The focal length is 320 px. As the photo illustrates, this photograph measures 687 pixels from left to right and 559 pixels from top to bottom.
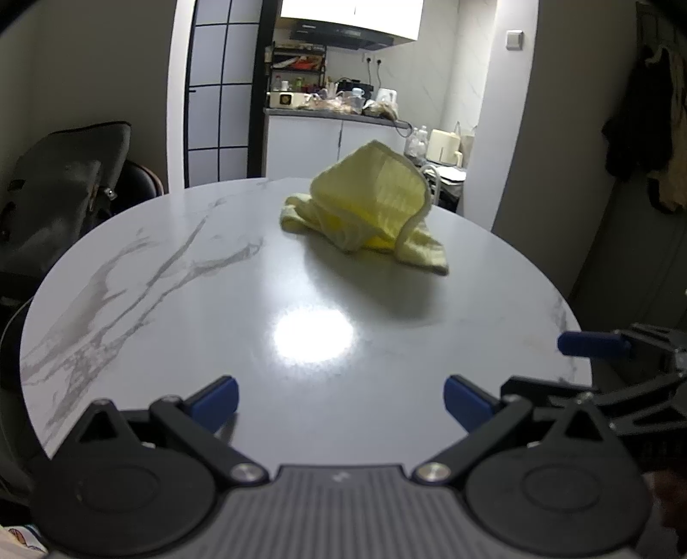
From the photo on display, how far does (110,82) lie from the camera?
50.5 centimetres

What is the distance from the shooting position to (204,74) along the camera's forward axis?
1.777 meters

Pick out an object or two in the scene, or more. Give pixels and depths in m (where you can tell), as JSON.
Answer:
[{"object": "round white marble table", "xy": [193, 301], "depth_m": 0.214}, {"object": "pale yellow towel", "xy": [369, 202], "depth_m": 0.296}, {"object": "kitchen counter", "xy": [331, 114], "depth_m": 1.778}, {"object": "chair", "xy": [65, 194]}]

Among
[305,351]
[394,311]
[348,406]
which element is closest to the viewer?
[348,406]

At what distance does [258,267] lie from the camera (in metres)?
0.263

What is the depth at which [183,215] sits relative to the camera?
348mm

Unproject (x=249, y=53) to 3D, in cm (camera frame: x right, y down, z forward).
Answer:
(-69.1, -188.2, 178.4)

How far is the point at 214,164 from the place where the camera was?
2261mm

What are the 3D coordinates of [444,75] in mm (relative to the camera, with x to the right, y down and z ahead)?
(914, -2005, 2161)

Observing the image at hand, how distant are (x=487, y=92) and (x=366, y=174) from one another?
118.4 centimetres

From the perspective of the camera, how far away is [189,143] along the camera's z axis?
208.5 centimetres

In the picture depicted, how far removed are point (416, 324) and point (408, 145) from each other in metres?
2.351

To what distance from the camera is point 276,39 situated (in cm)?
172.2

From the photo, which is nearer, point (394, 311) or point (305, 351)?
point (305, 351)

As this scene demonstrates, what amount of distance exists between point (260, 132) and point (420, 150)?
1243 millimetres

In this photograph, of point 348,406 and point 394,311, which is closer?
point 348,406

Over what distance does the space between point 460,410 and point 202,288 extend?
0.199 metres

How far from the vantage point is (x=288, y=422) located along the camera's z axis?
148mm
